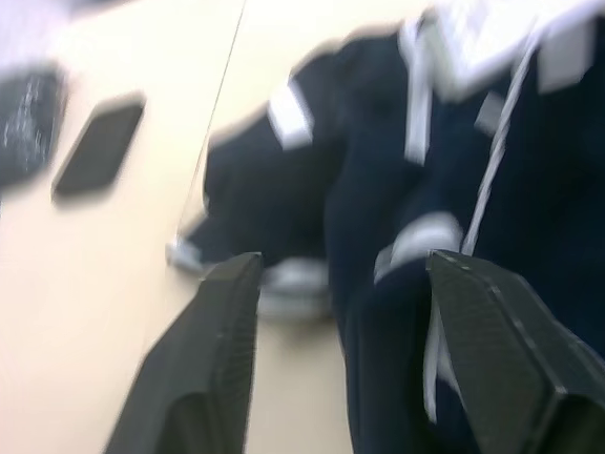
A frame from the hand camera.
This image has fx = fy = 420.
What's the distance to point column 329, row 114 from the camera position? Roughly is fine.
Approximately 25 cm
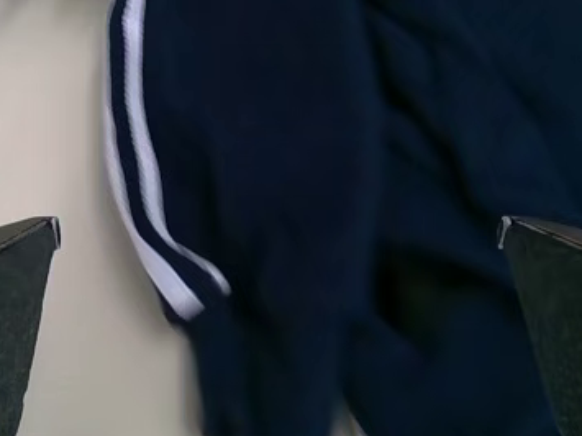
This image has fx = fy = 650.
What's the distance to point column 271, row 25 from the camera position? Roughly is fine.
Approximately 28 cm
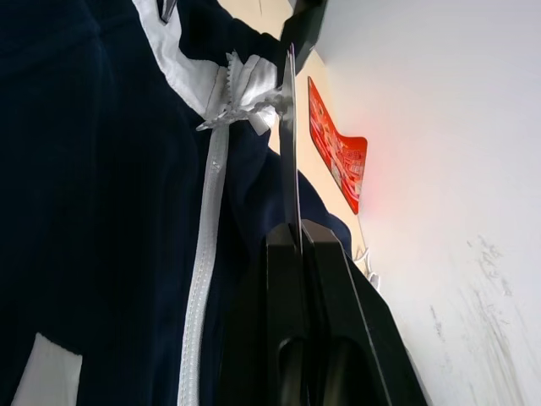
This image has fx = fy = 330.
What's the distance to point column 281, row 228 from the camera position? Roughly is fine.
Approximately 8 cm
